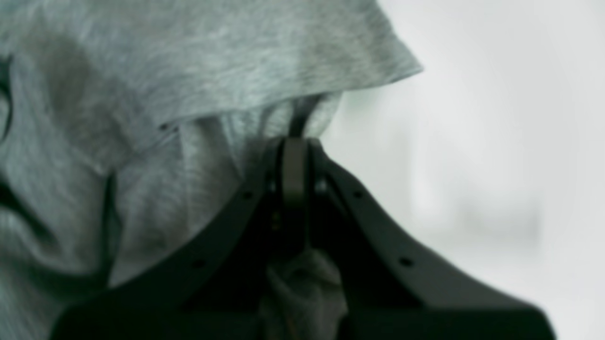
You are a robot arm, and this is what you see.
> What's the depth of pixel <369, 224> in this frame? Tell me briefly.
Along the camera's viewing axis, pixel <369, 224> is 7 cm out.
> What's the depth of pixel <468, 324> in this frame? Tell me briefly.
Along the camera's viewing axis, pixel <468, 324> is 4 cm out.
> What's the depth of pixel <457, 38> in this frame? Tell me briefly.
Along the camera's viewing axis, pixel <457, 38> is 16 cm out.
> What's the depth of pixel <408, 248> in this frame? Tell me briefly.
Along the camera's viewing axis, pixel <408, 248> is 6 cm out.
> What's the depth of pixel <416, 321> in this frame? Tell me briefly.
Along the camera's viewing axis, pixel <416, 321> is 4 cm out.
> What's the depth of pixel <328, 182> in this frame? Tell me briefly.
Along the camera's viewing axis, pixel <328, 182> is 10 cm out.
